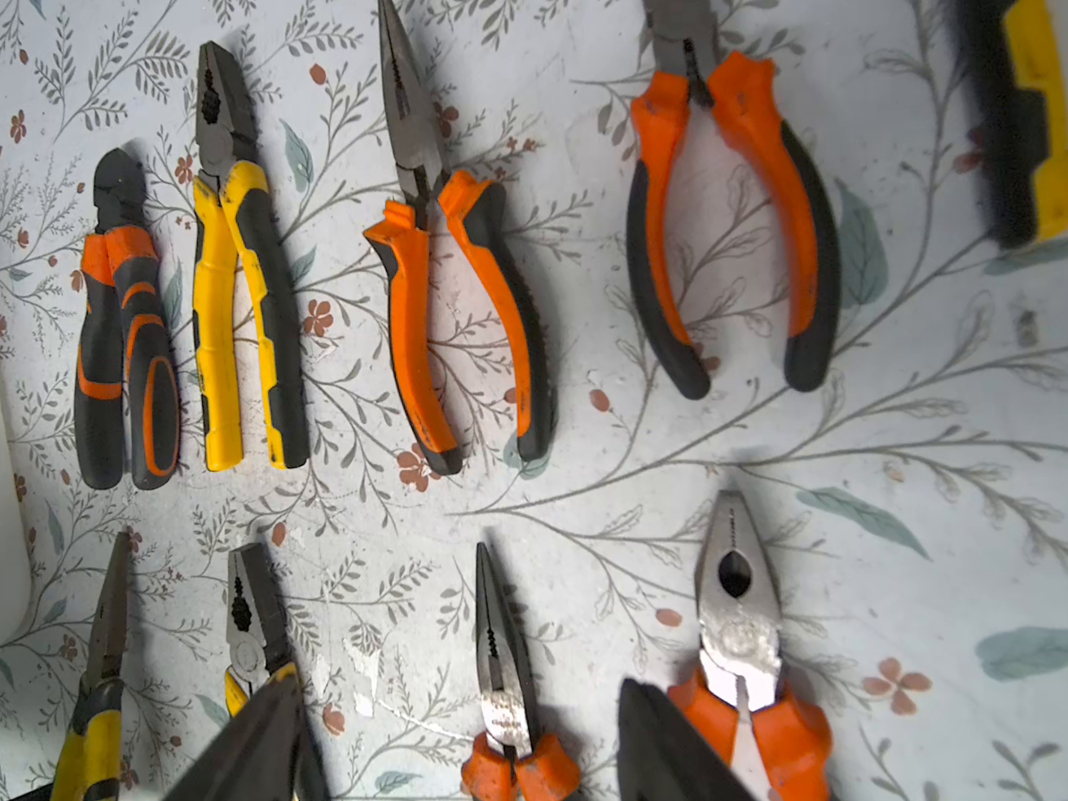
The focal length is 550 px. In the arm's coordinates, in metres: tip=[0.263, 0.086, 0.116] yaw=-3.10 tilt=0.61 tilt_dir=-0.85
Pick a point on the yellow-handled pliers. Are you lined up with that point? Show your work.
Yellow-handled pliers: at (229, 181)
Where the gripper would land if lowered straight down: (590, 553)
Error right in the picture ≈ -0.150 m
Error up in the picture ≈ 0.137 m
Picture right, in the arm's axes = (cos(yaw), sin(yaw)) = (cos(-3.10), sin(-3.10)) = (-0.999, -0.042)
Picture up, in the arm's axes = (-sin(yaw), cos(yaw)) = (0.042, -0.999)
Move = error right × picture right + error up × picture up = -0.150 × (-0.999, -0.042) + 0.137 × (0.042, -0.999) = (0.156, -0.131) m
Target = tip + move = (0.263, 0.086) + (0.156, -0.131) = (0.419, -0.045) m
Distance to move = √(0.156² + (-0.131)²) = 0.204 m
Lined up (within 0.02 m)? 0.204 ≥ 0.02, so no
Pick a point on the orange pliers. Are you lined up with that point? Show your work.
Orange pliers: at (728, 86)
Where the gripper would land if lowered straight down: (590, 553)
Error right in the picture ≈ 0.044 m
Error up in the picture ≈ 0.134 m
Picture right, in the arm's axes = (cos(yaw), sin(yaw)) = (cos(-3.10), sin(-3.10)) = (-0.999, -0.042)
Picture up, in the arm's axes = (-sin(yaw), cos(yaw)) = (0.042, -0.999)
Move = error right × picture right + error up × picture up = 0.044 × (-0.999, -0.042) + 0.134 × (0.042, -0.999) = (-0.038, -0.136) m
Target = tip + move = (0.263, 0.086) + (-0.038, -0.136) = (0.225, -0.050) m
Distance to move = √((-0.038)² + (-0.136)²) = 0.141 m
Lined up (within 0.02 m)? 0.141 ≥ 0.02, so no
